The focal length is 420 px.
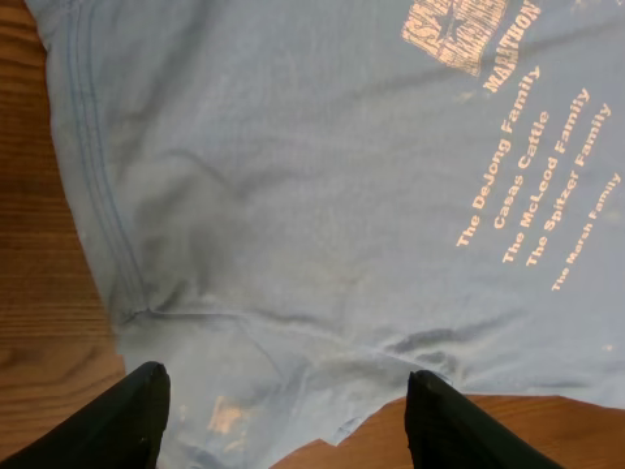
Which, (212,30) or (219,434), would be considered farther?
(219,434)

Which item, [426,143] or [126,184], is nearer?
[126,184]

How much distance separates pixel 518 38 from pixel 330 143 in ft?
0.398

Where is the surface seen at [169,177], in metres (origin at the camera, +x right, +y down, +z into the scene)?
(-0.070, -0.028, 0.205)

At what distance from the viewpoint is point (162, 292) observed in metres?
0.223

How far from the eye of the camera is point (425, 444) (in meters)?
0.088

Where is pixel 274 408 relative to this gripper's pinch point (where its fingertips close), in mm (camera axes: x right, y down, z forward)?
(-19, 78, 176)

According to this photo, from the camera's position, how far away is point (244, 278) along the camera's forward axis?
0.771 ft

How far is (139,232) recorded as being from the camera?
0.209 m

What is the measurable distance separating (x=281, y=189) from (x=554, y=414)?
12.14 inches

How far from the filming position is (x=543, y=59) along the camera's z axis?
24.6 centimetres

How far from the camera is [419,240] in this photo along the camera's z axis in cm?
26.2

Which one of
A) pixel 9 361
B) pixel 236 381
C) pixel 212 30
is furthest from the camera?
pixel 236 381

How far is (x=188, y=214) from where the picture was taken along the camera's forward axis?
213 millimetres

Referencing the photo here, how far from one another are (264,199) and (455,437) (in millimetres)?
168

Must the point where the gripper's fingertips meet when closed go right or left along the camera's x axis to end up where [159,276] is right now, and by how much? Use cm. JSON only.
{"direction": "left", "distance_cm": 7.5}

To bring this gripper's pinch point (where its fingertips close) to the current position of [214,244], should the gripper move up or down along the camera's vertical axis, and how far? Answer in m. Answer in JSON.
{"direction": "up", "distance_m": 0.029}

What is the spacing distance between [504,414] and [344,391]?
0.482 feet

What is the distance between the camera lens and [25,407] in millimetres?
221

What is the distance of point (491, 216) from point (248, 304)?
0.161 meters

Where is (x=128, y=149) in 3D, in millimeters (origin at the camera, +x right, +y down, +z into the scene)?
(-87, -40, 195)

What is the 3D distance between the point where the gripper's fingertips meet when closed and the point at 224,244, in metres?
0.139

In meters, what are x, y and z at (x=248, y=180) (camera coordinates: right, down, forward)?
(-0.033, -0.028, 0.217)

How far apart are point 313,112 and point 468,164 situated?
101mm

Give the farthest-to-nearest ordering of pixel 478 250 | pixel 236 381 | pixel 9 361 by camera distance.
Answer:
pixel 478 250
pixel 236 381
pixel 9 361

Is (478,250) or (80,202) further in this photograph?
(478,250)

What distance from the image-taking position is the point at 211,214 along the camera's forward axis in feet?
0.713
